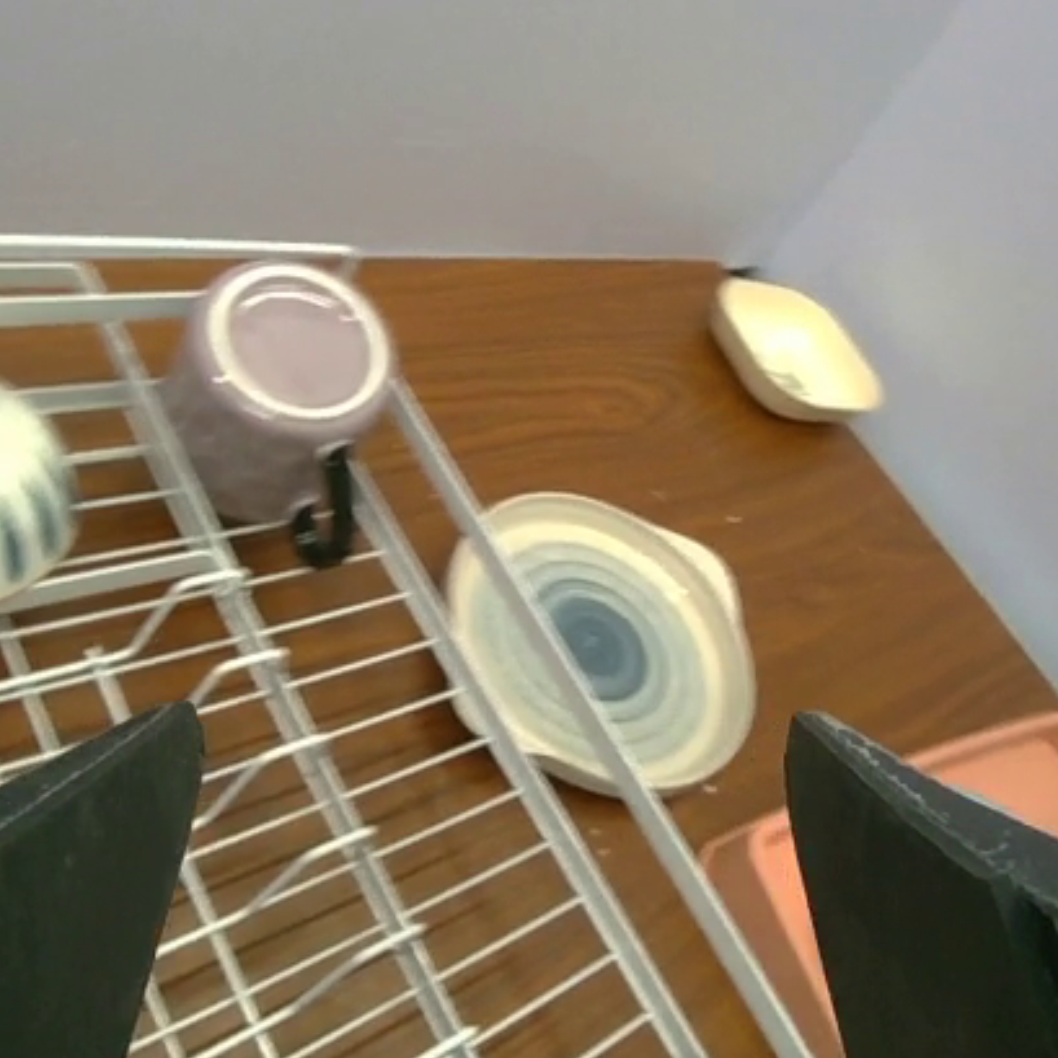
Operator: After a vertical flip of this frame, where would the cup appear: right or left?
Robot: left
Operator: Which way should the camera pan to bring the black handle to the middle of the frame: left or right?
Robot: left
Operator: If a waterline drawn on the image rose steadily from its bottom edge, which of the black handle or the cup would it reach first?
Robot: the black handle
